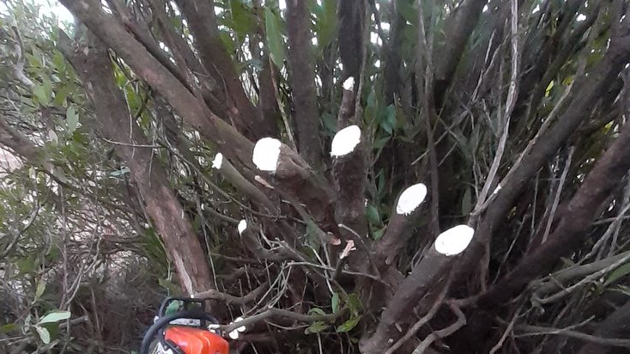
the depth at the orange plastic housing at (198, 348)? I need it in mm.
1784
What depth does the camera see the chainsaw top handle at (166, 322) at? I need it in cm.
182.2
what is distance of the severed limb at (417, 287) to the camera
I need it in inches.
61.0
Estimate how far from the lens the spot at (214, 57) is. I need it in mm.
1911
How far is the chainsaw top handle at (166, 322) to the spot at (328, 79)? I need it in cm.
88.0
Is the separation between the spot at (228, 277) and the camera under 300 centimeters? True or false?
True.
